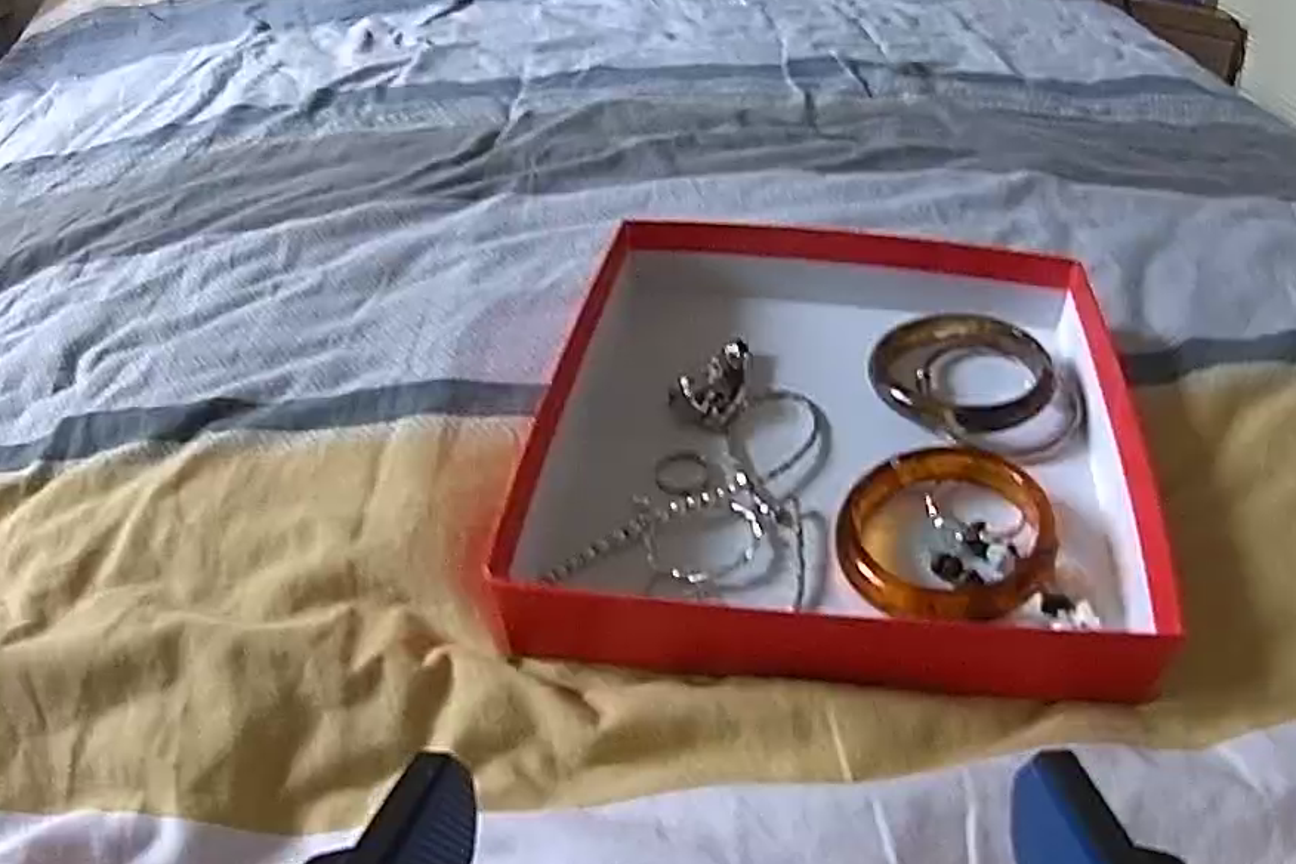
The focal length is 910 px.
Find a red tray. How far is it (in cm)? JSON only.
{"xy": [522, 528], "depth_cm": 28.4}
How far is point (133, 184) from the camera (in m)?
0.538
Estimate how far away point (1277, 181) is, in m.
0.562
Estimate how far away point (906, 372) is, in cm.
36.9
